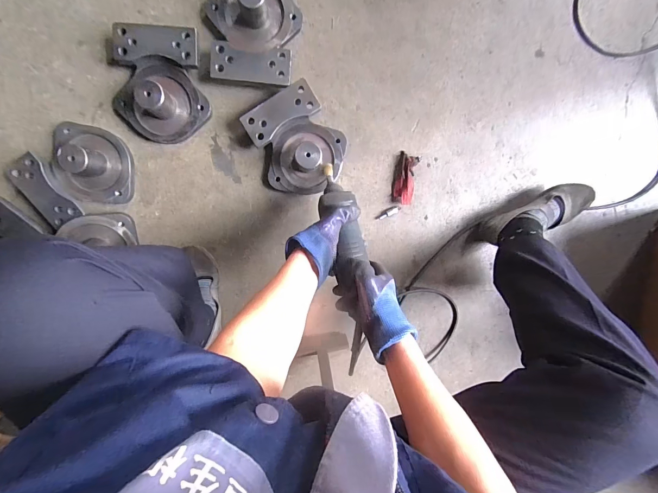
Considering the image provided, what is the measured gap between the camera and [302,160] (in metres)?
0.582

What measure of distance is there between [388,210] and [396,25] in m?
0.360

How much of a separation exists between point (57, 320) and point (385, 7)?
2.425 feet

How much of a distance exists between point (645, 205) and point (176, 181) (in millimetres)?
1024

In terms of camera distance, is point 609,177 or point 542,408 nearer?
point 542,408

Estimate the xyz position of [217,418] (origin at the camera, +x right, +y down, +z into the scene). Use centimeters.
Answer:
(-6.4, 9.9, 17.8)

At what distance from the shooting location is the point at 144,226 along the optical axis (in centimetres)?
63.9

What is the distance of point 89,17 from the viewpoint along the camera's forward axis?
59.5 cm

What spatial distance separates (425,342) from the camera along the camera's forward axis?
2.315 ft

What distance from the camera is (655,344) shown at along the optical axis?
742mm

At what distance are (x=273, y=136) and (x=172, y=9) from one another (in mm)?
302

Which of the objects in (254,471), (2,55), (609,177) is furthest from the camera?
(609,177)

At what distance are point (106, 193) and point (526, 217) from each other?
2.678ft

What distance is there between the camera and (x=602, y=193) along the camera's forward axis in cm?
71.5

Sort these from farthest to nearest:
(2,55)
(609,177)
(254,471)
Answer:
(609,177), (2,55), (254,471)

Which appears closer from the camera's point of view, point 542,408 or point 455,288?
point 542,408

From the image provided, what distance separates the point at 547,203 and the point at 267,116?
566 millimetres

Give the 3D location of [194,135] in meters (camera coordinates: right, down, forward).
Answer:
(-0.264, -0.215, 0.629)

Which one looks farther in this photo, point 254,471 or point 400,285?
point 400,285

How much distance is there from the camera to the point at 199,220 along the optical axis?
2.143 ft

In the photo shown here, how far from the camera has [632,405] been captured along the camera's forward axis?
33.2 centimetres

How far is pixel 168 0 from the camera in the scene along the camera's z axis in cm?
61.0

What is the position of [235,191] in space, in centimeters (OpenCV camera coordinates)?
(-19.2, -11.1, 65.5)
